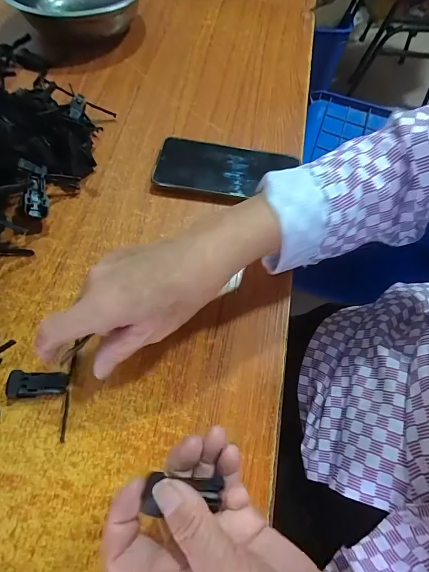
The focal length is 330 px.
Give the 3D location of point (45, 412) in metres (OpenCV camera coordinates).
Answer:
(-0.134, 0.101, 0.262)

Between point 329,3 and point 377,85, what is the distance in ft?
1.193

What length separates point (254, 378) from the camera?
0.284 meters

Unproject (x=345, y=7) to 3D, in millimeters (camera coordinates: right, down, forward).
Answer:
(463, -982, 1156)

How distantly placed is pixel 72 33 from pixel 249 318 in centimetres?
49.1

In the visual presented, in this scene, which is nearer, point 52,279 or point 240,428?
point 240,428

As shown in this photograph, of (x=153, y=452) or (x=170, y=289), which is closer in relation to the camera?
(x=170, y=289)

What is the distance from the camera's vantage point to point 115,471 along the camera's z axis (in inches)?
9.74

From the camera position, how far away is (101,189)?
1.205ft

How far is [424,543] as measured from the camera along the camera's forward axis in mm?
238

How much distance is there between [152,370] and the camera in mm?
283

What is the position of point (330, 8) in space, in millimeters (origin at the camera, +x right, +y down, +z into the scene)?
(390, -938, 1108)

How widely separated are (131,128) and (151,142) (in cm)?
3.2

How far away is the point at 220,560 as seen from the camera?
153 mm

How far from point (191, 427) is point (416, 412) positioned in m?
0.174

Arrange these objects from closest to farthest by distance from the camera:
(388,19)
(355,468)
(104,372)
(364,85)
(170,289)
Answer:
1. (170,289)
2. (104,372)
3. (355,468)
4. (388,19)
5. (364,85)

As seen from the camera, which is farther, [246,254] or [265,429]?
[265,429]

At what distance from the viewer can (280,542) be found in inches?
7.63

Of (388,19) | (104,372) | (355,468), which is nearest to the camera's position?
(104,372)

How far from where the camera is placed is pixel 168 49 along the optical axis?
48.8 cm

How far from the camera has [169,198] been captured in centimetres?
36.7

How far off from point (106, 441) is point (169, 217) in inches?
8.72

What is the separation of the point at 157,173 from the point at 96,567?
348 mm
